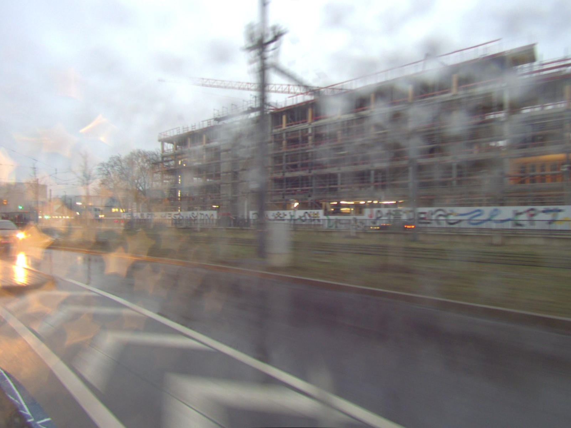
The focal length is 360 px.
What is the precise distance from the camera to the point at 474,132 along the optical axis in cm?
4263

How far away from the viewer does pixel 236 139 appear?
221 ft

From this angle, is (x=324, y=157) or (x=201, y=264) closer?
(x=201, y=264)

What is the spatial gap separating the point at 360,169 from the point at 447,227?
15638 mm

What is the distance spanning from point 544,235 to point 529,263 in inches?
678

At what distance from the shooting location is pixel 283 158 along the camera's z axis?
59.7 meters

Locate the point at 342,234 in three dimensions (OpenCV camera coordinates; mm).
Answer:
(4878, 1715, 30148)

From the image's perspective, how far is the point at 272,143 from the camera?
202ft

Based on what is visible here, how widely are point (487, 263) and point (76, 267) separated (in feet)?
43.8

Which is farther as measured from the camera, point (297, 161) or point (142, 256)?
point (297, 161)

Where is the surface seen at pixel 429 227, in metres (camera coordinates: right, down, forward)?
(15.05, 1.31, 36.64)

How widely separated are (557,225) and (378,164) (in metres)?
22.6

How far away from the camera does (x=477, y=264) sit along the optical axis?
472 inches

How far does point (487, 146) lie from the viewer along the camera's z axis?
39.7 meters

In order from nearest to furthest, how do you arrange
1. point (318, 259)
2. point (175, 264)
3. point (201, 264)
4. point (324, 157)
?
point (201, 264) < point (175, 264) < point (318, 259) < point (324, 157)

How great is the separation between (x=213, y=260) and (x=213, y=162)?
59.7 metres

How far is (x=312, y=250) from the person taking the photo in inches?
667

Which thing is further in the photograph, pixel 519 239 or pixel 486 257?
pixel 519 239

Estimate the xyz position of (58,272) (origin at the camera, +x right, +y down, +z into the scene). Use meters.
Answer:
(-6.26, 1.57, 10.05)

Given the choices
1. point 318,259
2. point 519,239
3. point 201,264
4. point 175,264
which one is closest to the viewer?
point 201,264

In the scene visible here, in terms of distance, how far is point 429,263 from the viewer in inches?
485

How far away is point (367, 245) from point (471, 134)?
3175cm

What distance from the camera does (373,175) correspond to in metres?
48.5
